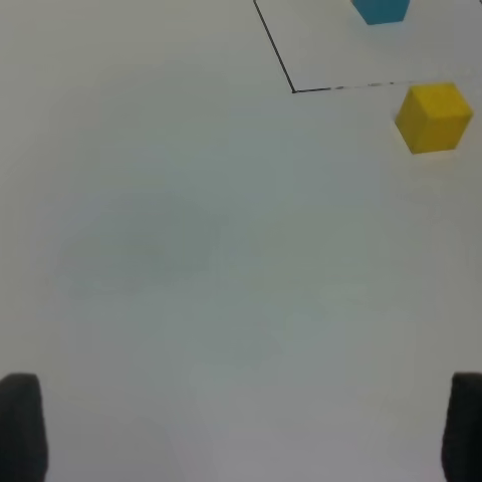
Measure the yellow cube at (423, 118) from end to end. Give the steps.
Physical size ≈ 6.1 cm
Opposite edges: (396, 121), (472, 114)
Size in pixels = √((472 - 396)² + (121 - 114)²) = 76 px
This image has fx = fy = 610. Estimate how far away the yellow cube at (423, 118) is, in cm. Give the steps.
Depth = focal length × physical size / size in pixels = 610 × 6.1 / 76 = 49.0 cm
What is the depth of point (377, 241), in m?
0.444
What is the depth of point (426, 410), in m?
0.371
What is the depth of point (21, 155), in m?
0.470
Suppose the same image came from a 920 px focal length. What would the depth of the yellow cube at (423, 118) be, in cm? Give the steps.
Depth = focal length × physical size / size in pixels = 920 × 6.1 / 76 = 73.8 cm
